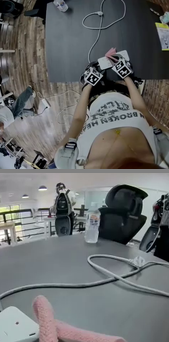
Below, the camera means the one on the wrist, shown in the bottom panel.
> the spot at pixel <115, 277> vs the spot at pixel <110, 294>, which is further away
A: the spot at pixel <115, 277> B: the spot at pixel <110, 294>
A: the spot at pixel <115, 277>
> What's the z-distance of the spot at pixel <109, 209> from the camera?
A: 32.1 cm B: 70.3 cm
B: 70.3 cm
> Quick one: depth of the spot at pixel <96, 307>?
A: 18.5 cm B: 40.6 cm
A: 18.5 cm
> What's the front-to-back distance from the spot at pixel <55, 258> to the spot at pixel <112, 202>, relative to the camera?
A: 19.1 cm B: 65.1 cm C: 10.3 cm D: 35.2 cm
D: 35.2 cm
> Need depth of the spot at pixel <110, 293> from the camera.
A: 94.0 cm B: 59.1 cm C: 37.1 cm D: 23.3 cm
D: 23.3 cm
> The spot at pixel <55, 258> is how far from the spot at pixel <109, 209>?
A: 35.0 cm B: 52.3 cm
B: 52.3 cm
